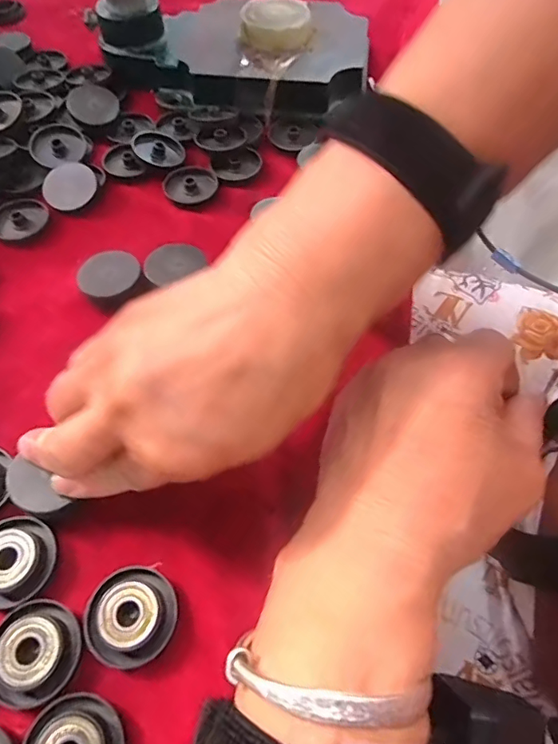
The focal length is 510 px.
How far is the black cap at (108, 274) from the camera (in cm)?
27.0
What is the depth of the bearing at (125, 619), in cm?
18.7
